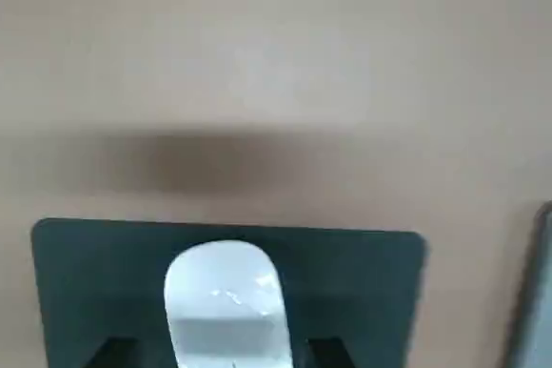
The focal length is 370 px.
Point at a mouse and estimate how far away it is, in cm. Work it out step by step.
Pixel: (225, 307)
Edge pixels: (172, 345), (286, 324)
Size in pixels = √((286 − 172)² + (345 − 324)²) = 116 px
Actual size ≈ 5.6 cm
Depth = focal length × actual size / size in pixels = 370 × 5.6 / 116 = 17.9 cm
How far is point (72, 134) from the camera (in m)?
0.18
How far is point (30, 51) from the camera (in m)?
0.17
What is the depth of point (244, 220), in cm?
18.9
